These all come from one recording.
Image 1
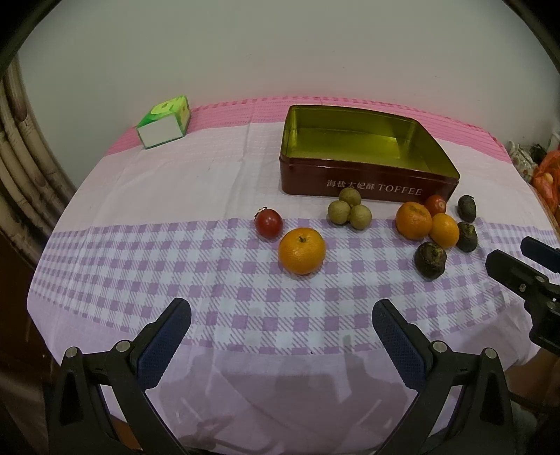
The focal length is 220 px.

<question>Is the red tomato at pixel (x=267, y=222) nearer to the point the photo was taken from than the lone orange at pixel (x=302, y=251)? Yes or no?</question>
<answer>no</answer>
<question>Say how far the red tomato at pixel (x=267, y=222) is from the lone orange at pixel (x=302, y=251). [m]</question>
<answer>0.049</answer>
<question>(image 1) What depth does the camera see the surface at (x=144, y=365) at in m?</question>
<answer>0.056</answer>
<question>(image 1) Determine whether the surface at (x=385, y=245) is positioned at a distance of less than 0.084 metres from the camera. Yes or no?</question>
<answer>no</answer>
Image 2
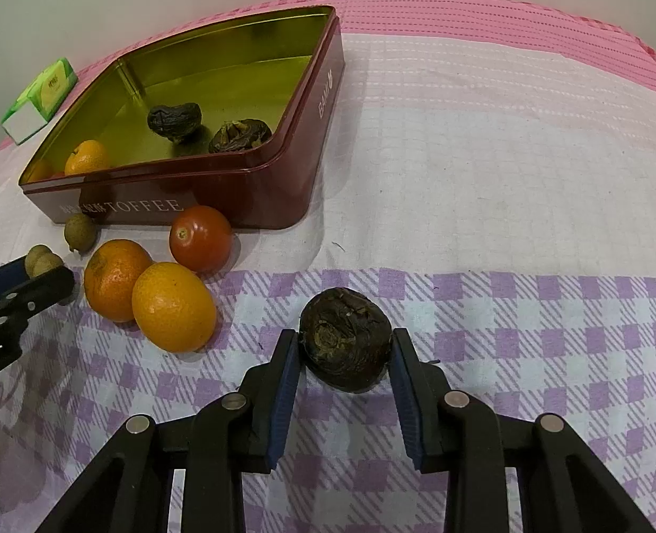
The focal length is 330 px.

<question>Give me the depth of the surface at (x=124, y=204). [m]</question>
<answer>0.159</answer>
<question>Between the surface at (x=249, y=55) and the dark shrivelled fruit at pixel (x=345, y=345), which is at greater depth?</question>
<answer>surface at (x=249, y=55)</answer>
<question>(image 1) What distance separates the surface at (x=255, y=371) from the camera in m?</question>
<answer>0.145</answer>
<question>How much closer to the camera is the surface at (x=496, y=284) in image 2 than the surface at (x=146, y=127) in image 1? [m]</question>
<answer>0.204</answer>
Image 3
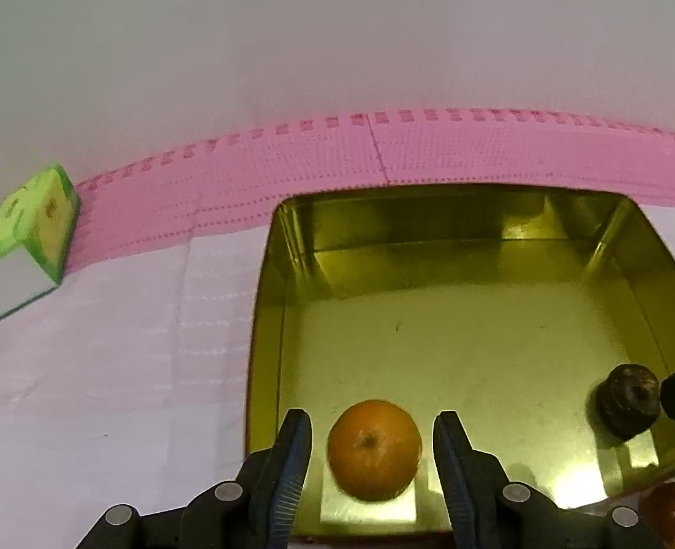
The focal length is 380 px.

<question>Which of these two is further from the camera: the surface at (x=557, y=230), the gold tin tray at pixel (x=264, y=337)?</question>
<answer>surface at (x=557, y=230)</answer>
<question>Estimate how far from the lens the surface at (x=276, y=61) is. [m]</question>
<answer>0.327</answer>
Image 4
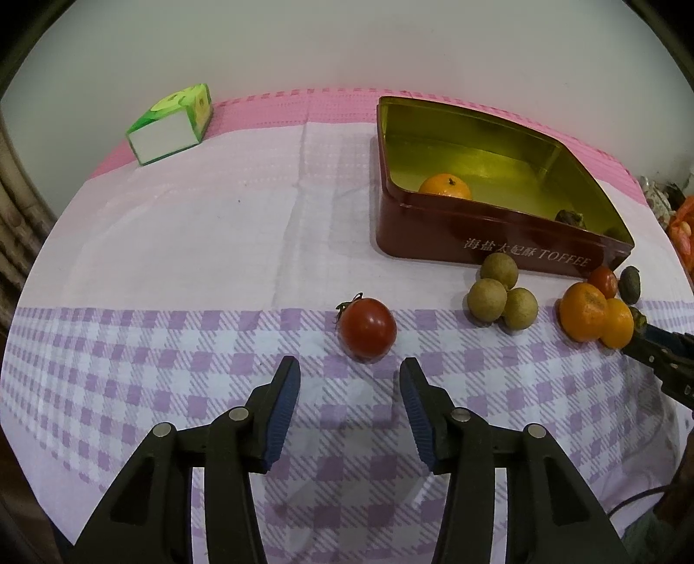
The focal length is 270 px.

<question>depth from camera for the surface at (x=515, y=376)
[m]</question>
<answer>0.129</answer>
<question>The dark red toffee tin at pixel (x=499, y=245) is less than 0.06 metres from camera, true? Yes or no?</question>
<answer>no</answer>
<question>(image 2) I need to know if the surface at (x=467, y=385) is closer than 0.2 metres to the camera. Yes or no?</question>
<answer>yes</answer>
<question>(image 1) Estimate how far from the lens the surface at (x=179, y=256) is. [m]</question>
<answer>0.212</answer>
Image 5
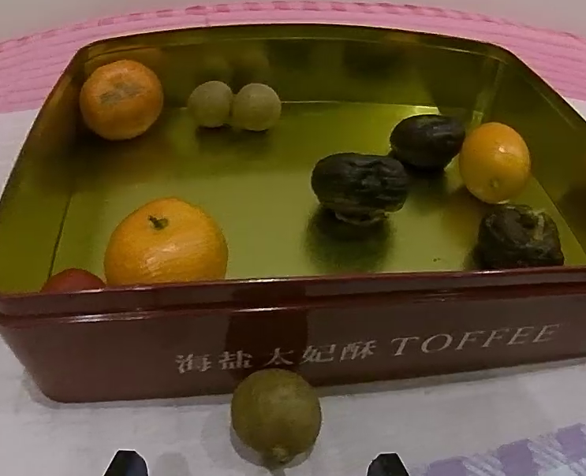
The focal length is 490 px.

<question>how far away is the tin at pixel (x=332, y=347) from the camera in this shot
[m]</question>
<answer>0.131</answer>
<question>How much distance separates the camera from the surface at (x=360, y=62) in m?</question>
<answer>0.260</answer>
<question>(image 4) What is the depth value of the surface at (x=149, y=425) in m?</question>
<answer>0.110</answer>
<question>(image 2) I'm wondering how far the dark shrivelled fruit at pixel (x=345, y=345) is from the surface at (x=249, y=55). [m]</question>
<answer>0.264</answer>
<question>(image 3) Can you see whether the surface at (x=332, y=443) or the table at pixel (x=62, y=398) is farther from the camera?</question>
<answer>table at pixel (x=62, y=398)</answer>
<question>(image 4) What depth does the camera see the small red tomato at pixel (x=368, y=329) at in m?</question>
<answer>0.122</answer>
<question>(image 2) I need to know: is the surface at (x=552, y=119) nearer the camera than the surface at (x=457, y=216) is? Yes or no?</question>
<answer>no</answer>
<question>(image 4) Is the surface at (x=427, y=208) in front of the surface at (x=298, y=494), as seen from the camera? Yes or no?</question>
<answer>no</answer>
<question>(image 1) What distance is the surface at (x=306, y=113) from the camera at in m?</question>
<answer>0.324</answer>
